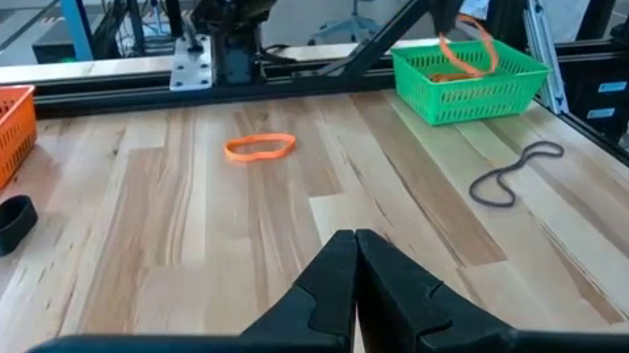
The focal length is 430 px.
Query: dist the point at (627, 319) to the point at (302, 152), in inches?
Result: 11.5
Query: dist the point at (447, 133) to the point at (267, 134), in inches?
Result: 7.7
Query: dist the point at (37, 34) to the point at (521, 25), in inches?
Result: 153.4
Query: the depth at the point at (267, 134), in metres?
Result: 0.452
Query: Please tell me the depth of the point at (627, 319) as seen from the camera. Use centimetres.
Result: 26.9
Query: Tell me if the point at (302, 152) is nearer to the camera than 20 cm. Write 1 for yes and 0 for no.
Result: 0
